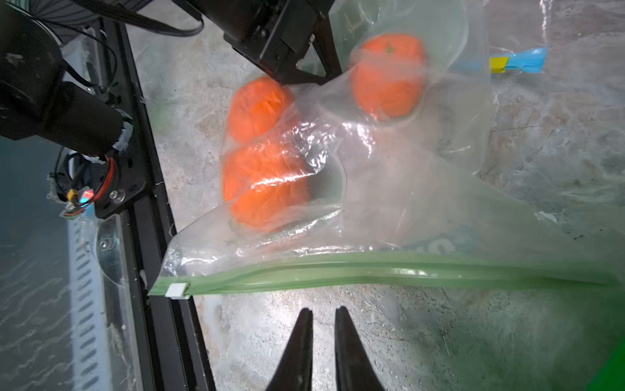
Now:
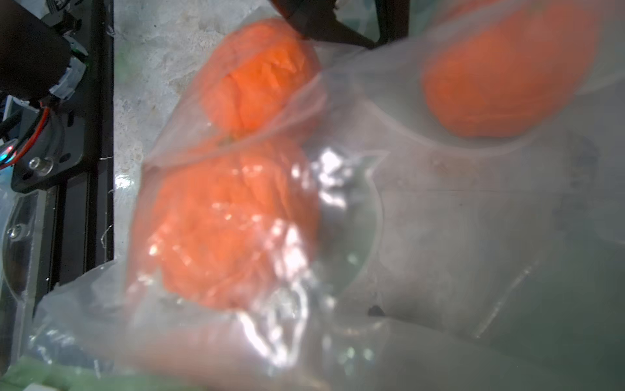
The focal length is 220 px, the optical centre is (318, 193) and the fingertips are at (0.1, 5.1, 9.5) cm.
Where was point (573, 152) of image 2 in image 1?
[442, 115]
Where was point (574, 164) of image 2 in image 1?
[443, 122]
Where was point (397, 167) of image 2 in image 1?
[349, 145]
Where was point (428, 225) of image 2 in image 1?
[372, 173]
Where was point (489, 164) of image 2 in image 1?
[399, 132]
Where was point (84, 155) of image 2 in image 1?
[146, 183]
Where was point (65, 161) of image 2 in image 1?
[133, 190]
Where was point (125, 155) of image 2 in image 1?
[172, 178]
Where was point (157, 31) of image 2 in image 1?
[177, 93]
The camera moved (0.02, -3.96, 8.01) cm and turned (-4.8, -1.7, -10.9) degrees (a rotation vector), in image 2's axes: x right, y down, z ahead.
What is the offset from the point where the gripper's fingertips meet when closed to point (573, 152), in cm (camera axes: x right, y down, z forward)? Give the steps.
In image 1: (442, 115)
Lens distortion: small
Without the rotation = (442, 115) rotated by (4.8, 1.7, 10.9) degrees = (470, 119)
Shift in x = 470 − 573 = -103 px
Pixels from centre = 470 − 318 = 152 px
Depth = (focal length × move right − pixels from centre × move ahead) / shift = (220 × 0.02 − 152 × 8.01) / (-103) = (4.4 − 1217.52) / (-103) = -1213.12 / (-103) = 11.8 cm
Right of the camera = (x − centre x) × depth / focal length = (573 − 318) × 11.8 / 220 = 13.7 cm
Down from the camera = (y − centre y) × depth / focal length = (152 − 193) × 11.8 / 220 = -2.2 cm
Offset = (right, down, depth) − fingertips = (13.7, -2.2, 11.8) − (0.1, 5.1, 9.5) = (13.6, -7.3, 2.3) cm
Between the fingers? no
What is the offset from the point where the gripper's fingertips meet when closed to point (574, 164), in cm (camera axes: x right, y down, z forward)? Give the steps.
In image 1: (443, 122)
Lens distortion: small
Without the rotation = (443, 122) rotated by (4.8, 1.7, 10.9) degrees = (469, 127)
Shift in x = 469 − 574 = -105 px
Pixels from centre = 469 − 318 = 151 px
Depth = (focal length × move right − pixels from centre × move ahead) / shift = (220 × 0.02 − 151 × 8.01) / (-105) = (4.4 − 1209.51) / (-105) = -1205.11 / (-105) = 11.5 cm
Right of the camera ≈ 13.5 cm
Down from the camera ≈ -1.4 cm
Offset = (right, down, depth) − fingertips = (13.5, -1.4, 11.5) − (0.1, 5.1, 9.5) = (13.4, -6.5, 2.0) cm
Between the fingers? no
